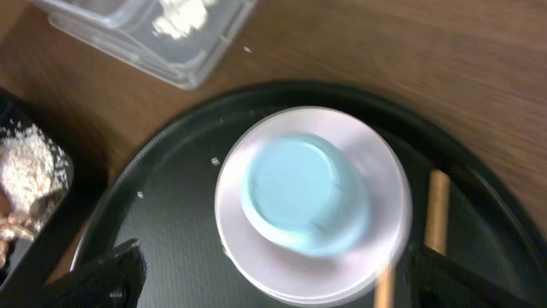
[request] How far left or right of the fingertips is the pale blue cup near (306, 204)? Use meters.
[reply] My estimate is 0.017 m right.
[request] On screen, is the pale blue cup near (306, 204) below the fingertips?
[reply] No.
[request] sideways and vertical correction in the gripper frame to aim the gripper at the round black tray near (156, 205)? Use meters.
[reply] Shift 0.110 m left and 0.084 m down.
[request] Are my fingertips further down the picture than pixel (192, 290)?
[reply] No.
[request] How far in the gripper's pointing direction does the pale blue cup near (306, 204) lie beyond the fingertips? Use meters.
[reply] I'd say 0.041 m.
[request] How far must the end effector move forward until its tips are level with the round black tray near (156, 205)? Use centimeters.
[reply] Estimated 14.7 cm.
